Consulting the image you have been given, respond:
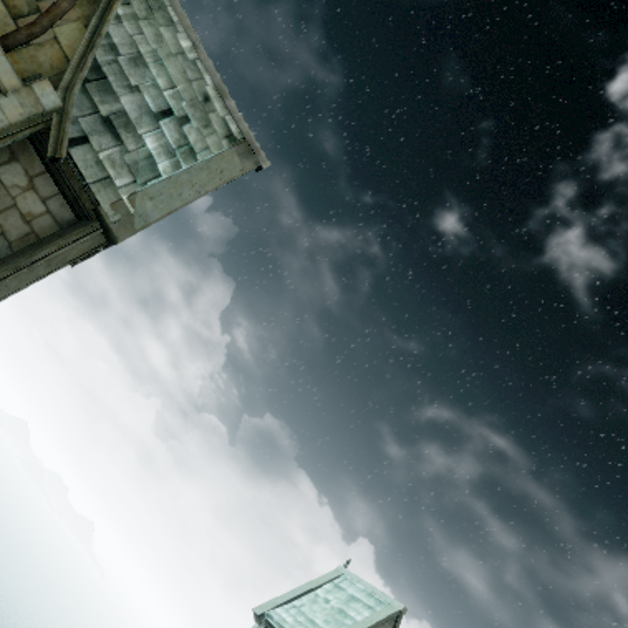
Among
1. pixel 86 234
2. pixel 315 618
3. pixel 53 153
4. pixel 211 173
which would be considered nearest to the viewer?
pixel 53 153

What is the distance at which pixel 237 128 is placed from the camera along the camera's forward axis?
13.4 m

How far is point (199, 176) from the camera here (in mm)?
11871

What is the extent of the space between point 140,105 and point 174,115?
951mm

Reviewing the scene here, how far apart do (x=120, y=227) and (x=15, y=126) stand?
244cm

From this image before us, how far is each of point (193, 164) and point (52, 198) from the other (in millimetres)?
3499

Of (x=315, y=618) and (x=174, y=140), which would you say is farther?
(x=315, y=618)

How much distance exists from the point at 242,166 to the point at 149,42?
11.7 feet

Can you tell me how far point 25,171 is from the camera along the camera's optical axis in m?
8.97

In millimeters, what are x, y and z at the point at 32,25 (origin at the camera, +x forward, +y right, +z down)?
(8636, -5031, -5143)

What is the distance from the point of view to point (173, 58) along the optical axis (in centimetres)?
1200

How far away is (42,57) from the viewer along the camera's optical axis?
886cm

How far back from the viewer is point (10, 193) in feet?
29.0

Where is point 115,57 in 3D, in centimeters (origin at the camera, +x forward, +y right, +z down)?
(1063, -431, -555)

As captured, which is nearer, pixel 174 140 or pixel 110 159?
pixel 110 159

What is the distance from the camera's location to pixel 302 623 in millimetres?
29572

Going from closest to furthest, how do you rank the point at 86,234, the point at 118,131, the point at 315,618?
the point at 86,234
the point at 118,131
the point at 315,618

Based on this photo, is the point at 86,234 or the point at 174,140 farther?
the point at 174,140

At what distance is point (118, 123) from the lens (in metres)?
10.4

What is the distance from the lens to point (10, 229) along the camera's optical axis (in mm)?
8841

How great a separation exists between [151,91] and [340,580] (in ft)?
100

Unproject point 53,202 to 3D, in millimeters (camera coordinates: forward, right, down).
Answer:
(9241, -4815, -2078)

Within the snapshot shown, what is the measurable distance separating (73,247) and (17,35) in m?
3.80
